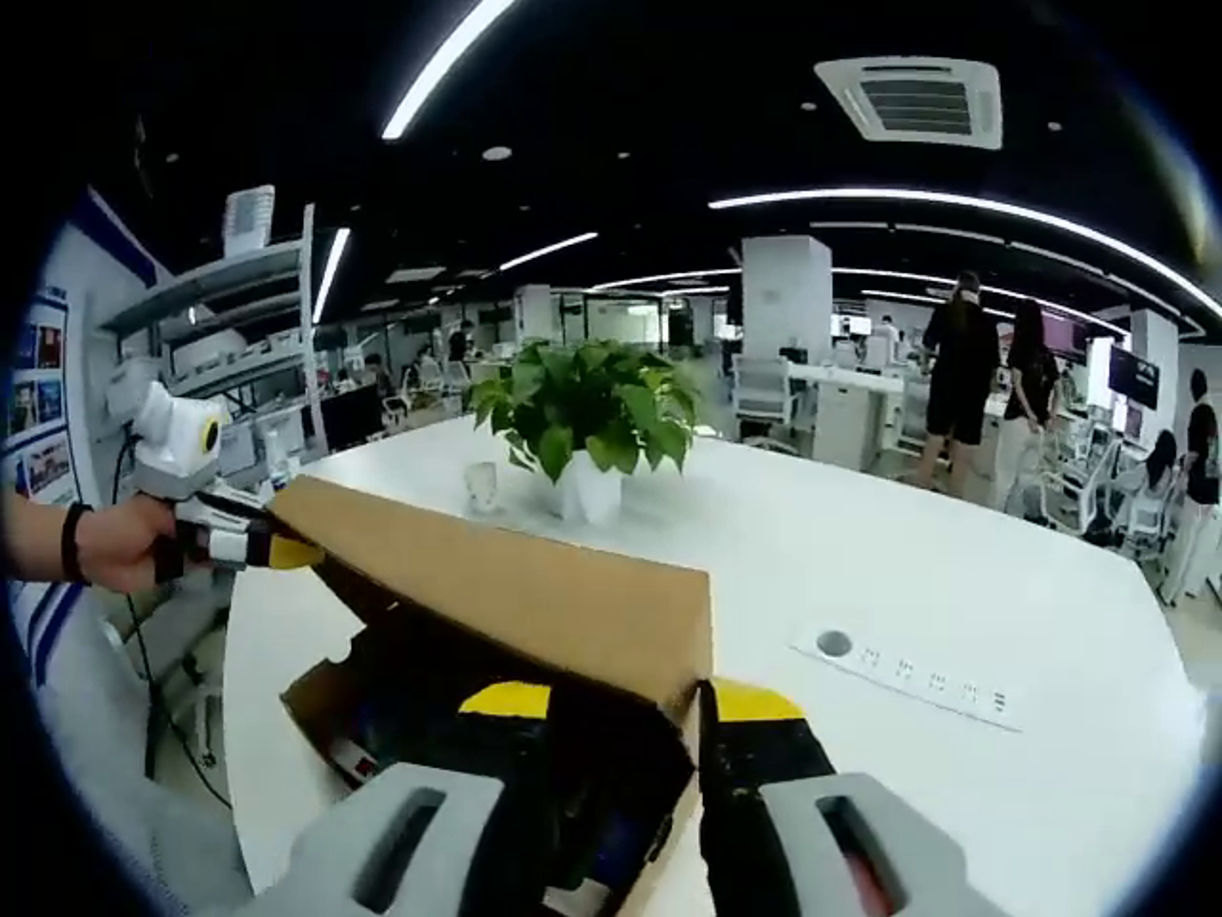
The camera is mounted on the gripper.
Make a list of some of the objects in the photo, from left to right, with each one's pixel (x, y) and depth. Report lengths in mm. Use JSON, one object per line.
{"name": "computer monitor", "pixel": [350, 419], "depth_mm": 2069}
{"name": "white office chair", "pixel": [432, 381], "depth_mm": 4985}
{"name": "white office chair", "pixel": [457, 379], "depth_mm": 4987}
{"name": "green potted plant", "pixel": [587, 415], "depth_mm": 572}
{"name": "white office chair", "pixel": [762, 386], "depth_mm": 3021}
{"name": "white office chair", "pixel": [842, 350], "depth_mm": 4446}
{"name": "white office chair", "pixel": [879, 348], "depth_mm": 4209}
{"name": "white desk", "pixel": [879, 384], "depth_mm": 2504}

